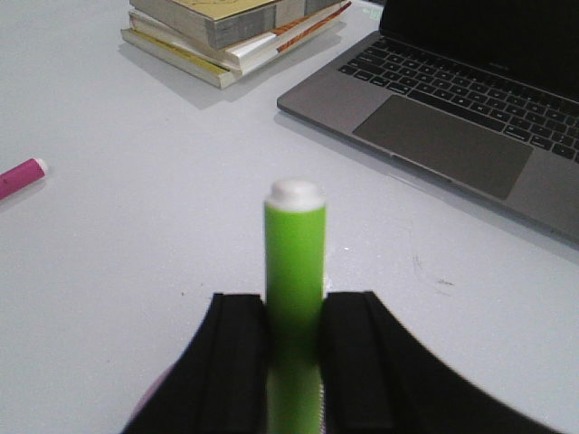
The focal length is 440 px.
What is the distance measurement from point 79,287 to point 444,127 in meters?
0.329

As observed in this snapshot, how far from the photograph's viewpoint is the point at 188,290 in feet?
0.934

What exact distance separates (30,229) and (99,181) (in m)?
0.061

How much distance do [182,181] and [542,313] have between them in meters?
0.271

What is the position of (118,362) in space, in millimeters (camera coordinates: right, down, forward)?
(-94, 87, 250)

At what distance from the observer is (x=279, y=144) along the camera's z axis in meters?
0.397

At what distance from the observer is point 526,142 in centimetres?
40.3

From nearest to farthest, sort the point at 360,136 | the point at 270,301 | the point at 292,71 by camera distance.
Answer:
the point at 270,301
the point at 360,136
the point at 292,71

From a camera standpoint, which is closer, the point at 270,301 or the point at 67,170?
the point at 270,301

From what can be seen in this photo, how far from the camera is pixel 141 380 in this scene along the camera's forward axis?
24.4cm

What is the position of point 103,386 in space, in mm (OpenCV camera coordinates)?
(-98, 96, 240)

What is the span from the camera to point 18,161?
1.188ft

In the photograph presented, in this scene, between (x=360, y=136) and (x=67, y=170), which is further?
(x=360, y=136)

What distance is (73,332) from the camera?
261 mm

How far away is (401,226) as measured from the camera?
334 mm

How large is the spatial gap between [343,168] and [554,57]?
10.56 inches

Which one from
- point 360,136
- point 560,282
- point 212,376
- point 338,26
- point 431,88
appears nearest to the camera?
point 212,376

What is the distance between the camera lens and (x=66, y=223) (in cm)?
31.8

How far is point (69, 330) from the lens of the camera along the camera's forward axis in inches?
10.31

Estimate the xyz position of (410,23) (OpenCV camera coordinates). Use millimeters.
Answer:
(145, -214, 525)

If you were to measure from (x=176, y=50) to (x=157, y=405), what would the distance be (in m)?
0.457

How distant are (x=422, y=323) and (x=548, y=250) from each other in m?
0.123

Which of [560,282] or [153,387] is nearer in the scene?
[153,387]
